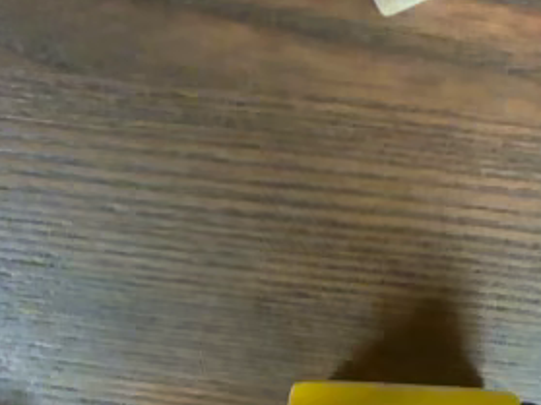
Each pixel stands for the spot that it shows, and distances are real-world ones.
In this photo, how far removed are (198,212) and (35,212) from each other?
0.029 m

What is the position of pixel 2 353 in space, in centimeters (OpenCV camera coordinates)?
(-4.8, 2.8, 12.4)

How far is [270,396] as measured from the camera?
11.5 cm

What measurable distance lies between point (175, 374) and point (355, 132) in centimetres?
5.5

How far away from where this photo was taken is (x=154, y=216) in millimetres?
114

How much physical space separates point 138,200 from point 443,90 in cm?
5.5

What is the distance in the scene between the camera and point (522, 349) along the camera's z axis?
0.105m

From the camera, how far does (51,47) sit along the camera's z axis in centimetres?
11.4

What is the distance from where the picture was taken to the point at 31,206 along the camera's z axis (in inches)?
4.66

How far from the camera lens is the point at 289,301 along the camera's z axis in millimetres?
112

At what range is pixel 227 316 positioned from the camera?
0.375ft

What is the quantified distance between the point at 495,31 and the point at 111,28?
0.063m

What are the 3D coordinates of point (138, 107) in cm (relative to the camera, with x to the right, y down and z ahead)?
(-2.2, -1.6, 11.3)

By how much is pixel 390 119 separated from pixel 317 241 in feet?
0.080

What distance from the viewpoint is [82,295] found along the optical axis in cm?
11.9

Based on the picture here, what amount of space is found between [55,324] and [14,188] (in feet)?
0.082

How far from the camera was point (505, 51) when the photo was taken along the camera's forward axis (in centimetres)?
9.9

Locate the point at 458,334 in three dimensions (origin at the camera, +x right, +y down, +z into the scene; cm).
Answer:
(3.3, 2.3, 10.6)
